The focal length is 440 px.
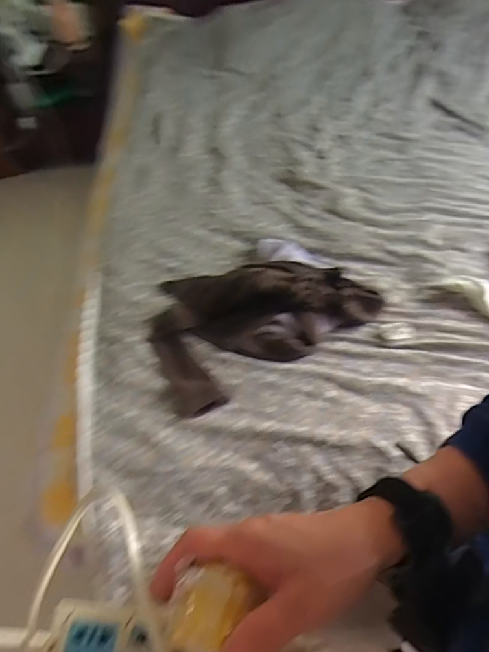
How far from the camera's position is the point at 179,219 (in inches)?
47.82

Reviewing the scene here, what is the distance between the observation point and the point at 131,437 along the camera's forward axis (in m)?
0.818

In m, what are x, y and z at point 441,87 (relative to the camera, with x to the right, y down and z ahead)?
(0.672, -0.811, 1.488)

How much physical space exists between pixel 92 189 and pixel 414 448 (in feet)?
4.313

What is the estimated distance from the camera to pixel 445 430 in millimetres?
823

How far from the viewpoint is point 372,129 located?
1416 mm

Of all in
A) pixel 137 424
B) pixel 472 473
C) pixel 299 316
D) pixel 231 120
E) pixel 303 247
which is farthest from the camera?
pixel 231 120

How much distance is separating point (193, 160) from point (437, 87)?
2.898ft

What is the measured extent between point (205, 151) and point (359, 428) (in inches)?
38.25

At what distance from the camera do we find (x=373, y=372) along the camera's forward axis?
2.959ft

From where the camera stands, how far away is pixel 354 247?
3.720 feet

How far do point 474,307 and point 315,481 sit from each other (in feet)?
1.872

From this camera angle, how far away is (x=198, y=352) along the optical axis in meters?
0.944

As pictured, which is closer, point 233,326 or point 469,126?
point 233,326

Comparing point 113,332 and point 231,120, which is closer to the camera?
point 113,332

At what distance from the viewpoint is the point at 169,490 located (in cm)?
78.6

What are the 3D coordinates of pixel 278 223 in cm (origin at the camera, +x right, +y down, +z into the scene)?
(9.1, -27.3, 116.9)

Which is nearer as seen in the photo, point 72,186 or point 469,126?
point 469,126

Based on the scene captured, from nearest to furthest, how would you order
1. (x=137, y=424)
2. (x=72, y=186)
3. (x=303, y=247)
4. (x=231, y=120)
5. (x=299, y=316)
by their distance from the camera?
(x=137, y=424) < (x=299, y=316) < (x=303, y=247) < (x=231, y=120) < (x=72, y=186)

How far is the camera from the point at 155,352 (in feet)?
3.065

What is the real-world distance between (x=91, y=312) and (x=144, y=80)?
1.155m

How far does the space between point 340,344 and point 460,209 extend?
0.562 meters

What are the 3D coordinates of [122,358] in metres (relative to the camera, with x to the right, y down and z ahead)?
(-0.261, 0.068, 0.932)
